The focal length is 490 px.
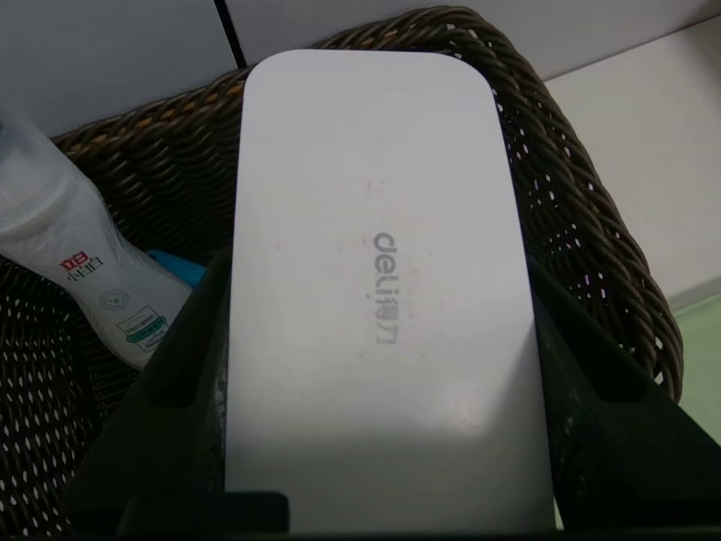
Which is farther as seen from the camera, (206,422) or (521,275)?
(521,275)

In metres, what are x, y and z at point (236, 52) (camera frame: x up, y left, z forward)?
(0.094, 0.054, 0.206)

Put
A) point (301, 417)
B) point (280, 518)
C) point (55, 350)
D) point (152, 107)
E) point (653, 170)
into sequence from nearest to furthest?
1. point (280, 518)
2. point (301, 417)
3. point (152, 107)
4. point (55, 350)
5. point (653, 170)

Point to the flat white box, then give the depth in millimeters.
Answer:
(374,285), 101 millimeters

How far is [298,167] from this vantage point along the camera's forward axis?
0.111 meters

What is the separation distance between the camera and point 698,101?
334 millimetres

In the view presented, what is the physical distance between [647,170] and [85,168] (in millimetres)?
326

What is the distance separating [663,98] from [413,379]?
1.107ft

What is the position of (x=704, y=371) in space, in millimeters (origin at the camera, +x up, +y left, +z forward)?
(-57, -194, 281)

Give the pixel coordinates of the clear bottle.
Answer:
[43, 240]

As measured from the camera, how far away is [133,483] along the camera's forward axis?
0.218ft

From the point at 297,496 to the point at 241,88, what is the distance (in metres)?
0.178

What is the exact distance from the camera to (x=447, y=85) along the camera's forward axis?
4.95 inches

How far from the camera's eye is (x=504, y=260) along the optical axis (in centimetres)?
10.7

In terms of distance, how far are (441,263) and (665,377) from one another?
13.0cm

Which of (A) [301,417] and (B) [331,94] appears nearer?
(A) [301,417]

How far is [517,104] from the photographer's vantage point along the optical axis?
0.214 meters

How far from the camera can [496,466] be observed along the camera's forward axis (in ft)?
0.305

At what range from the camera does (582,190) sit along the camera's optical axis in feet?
0.665
